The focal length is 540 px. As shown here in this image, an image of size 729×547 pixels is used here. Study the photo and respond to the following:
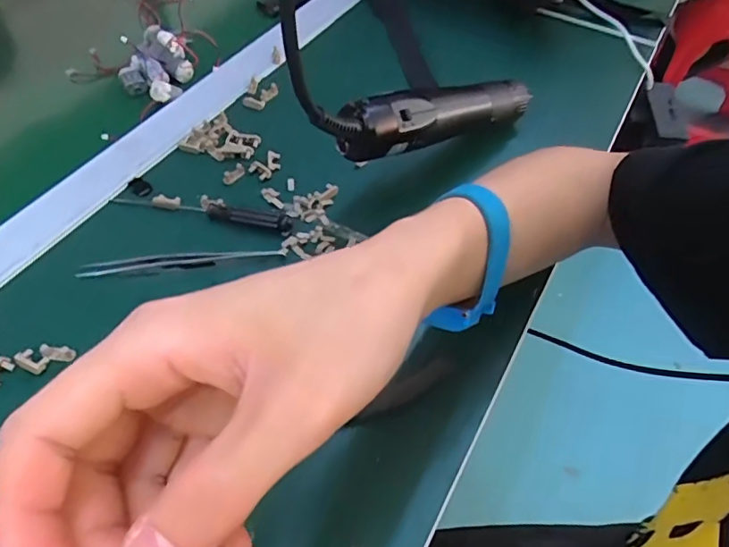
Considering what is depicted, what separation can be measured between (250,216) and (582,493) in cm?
42.5

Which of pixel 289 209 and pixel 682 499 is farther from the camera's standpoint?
pixel 289 209

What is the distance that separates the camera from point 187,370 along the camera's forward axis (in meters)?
0.148

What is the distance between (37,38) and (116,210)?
1.041 meters

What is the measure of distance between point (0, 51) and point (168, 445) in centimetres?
131.6

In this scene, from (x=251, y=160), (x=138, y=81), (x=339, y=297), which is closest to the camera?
(x=339, y=297)

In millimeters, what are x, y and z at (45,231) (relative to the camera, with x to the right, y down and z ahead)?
(-214, -28, 362)

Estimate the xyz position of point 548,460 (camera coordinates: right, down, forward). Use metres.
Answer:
(0.194, 0.198, 0.572)

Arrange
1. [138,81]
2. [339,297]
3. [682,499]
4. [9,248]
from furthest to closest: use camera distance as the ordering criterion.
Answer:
[138,81] > [9,248] > [682,499] > [339,297]

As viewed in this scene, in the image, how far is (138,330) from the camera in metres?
0.147

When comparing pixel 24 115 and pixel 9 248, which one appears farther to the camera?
pixel 24 115

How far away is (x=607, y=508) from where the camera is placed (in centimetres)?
51.5

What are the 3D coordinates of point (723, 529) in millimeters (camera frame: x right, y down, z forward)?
(160, 114, 242)

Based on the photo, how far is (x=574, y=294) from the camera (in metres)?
0.484

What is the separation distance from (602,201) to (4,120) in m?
1.371

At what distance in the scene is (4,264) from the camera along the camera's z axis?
0.350 metres

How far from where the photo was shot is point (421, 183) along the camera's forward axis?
42.2 cm

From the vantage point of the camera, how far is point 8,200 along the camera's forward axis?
1.315m

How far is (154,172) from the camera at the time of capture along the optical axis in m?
0.407

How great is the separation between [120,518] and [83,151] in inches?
54.46

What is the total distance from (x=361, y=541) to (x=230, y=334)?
168 millimetres

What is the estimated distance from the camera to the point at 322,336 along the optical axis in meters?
0.155

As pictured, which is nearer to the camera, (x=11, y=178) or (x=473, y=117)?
(x=473, y=117)
